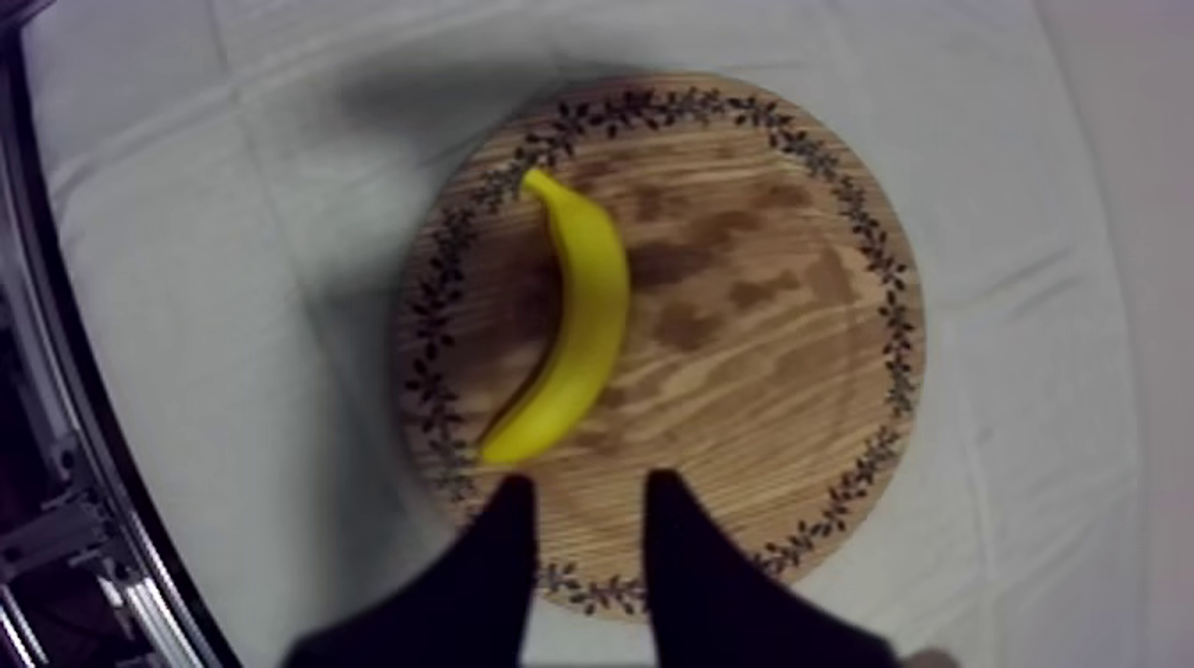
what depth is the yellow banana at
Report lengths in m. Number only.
0.328
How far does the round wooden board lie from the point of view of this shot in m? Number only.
0.382
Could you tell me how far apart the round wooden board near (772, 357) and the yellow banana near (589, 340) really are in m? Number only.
0.114
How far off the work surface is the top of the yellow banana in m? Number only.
0.034
